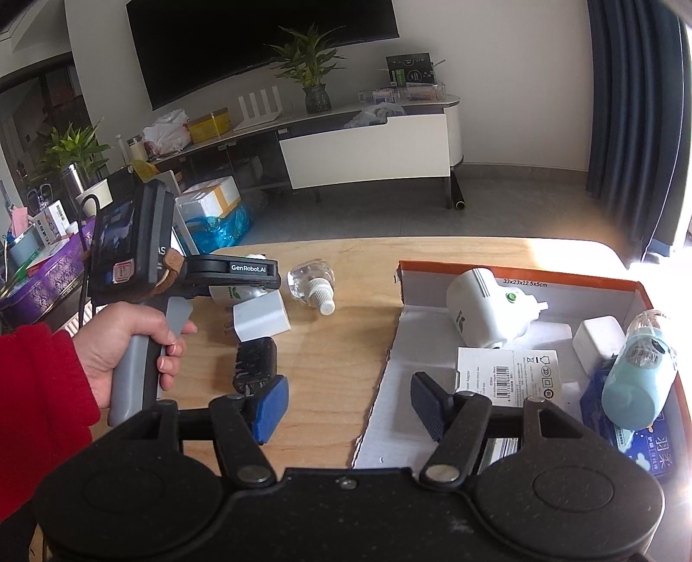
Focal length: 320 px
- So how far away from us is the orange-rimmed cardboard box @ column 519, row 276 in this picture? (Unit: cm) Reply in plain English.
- It's 23.5 cm away.
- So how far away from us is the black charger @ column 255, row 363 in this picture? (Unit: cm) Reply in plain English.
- It's 25.0 cm away.
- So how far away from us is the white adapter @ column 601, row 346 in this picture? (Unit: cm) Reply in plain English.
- It's 18.0 cm away.
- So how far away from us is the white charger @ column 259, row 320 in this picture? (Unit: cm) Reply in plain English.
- It's 28.6 cm away.
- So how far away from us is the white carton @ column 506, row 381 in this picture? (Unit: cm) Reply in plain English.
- It's 18.6 cm away.
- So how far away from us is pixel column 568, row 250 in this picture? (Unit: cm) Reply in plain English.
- It's 31.4 cm away.
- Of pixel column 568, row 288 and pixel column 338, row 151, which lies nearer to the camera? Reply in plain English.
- pixel column 568, row 288
